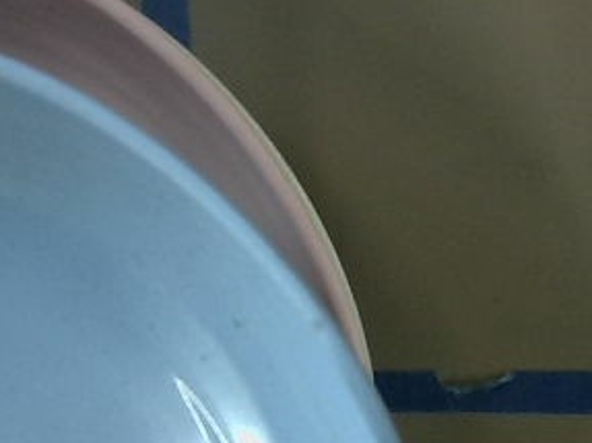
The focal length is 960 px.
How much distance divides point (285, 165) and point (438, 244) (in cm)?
3.8

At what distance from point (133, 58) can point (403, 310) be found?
76mm

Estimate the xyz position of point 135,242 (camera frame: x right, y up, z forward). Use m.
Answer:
(-0.026, -0.003, 0.158)

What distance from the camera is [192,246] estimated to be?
0.503 ft

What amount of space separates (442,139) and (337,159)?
0.022m

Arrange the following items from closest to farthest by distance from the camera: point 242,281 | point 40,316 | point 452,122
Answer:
point 242,281
point 40,316
point 452,122

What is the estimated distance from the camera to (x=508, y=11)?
0.192m

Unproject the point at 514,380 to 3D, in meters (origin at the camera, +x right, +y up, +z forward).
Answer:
(0.047, -0.034, 0.203)

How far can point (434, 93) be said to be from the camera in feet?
0.648

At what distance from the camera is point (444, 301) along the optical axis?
0.204 metres

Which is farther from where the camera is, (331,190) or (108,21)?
(331,190)

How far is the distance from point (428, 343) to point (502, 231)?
0.029 metres

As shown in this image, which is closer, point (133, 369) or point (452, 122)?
point (133, 369)

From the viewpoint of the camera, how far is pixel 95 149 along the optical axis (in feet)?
0.500

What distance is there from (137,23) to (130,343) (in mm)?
58

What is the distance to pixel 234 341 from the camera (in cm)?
16.1

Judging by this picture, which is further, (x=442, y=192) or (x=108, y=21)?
(x=442, y=192)

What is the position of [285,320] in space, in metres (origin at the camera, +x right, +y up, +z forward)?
(-0.002, -0.016, 0.152)

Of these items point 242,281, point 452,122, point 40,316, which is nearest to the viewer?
point 242,281

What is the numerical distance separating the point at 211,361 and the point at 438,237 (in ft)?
0.200

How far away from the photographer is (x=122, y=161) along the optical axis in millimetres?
152

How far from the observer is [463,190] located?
19.9 centimetres

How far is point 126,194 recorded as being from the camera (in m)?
0.155
